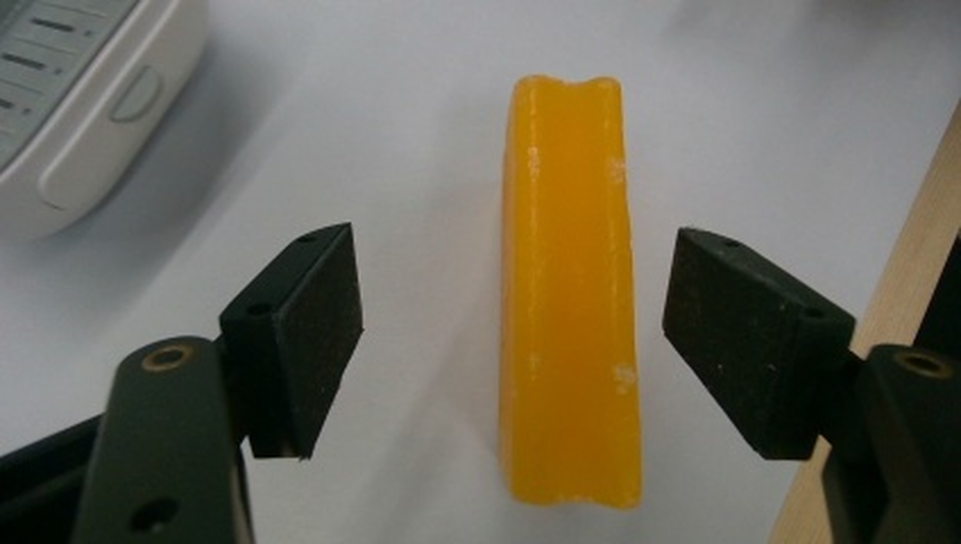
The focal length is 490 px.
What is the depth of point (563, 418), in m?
0.11
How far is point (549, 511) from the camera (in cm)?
16.6
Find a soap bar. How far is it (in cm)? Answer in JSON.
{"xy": [570, 363], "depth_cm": 11.2}
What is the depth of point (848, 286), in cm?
19.0
